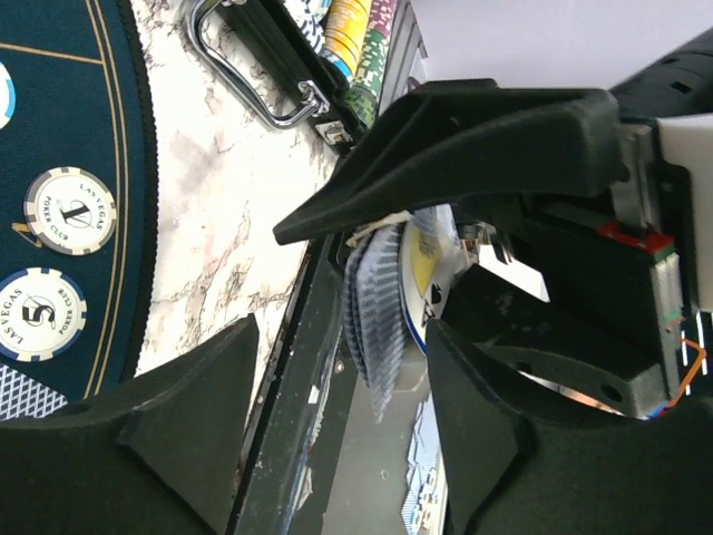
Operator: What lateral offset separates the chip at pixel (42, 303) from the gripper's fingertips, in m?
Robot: 0.131 m to the left
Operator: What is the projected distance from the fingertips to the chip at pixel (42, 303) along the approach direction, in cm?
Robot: 2.9 cm
